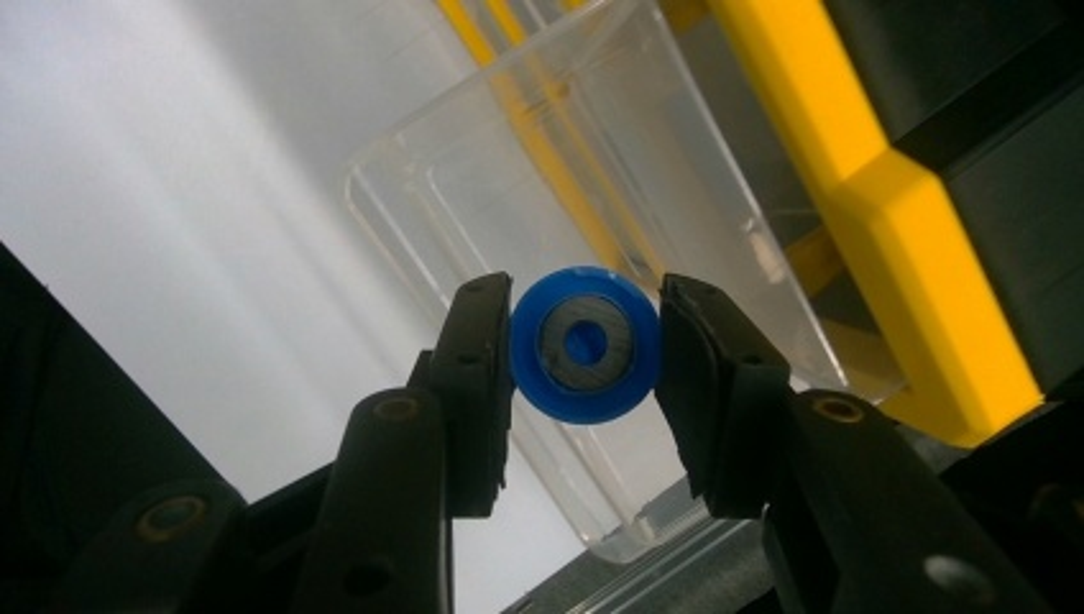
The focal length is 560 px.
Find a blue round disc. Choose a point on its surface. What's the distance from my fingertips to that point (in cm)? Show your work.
Where the fingertips would meet: pixel (584, 349), depth ≈ 11.2 cm
Blue round disc: pixel (563, 385), depth ≈ 9.0 cm
Forward = object depth - fingertip depth = 9.0 - 11.2 = -2.2 cm
Right of the fingertips ≈ -0.5 cm
Down from the fingertips ≈ 0.4 cm
Straight-line distance = sqrt(forward^2 + right^2 + down^2) = sqrt((-2.2)^2 + (-0.5)^2 + 0.4^2) = 2.3 cm
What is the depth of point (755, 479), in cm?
8.1
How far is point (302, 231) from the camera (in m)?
0.392
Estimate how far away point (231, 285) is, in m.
0.391
